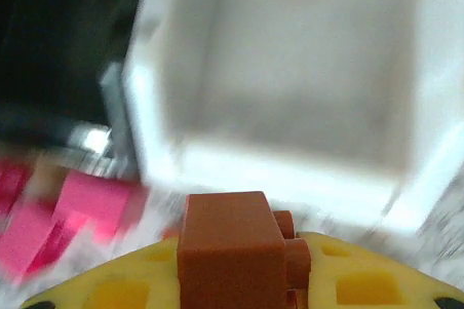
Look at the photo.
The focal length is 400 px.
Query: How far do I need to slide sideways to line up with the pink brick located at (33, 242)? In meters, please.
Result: left 0.095 meters
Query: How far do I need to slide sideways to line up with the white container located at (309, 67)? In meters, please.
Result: right 0.038 meters
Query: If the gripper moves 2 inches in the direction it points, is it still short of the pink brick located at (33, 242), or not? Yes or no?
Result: yes
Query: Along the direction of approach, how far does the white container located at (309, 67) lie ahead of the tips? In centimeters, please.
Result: around 13.1 centimeters
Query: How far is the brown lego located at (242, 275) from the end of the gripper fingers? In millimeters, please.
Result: around 28 millimeters
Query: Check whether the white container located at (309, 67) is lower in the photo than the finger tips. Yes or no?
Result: no
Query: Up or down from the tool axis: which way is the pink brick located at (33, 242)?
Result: down
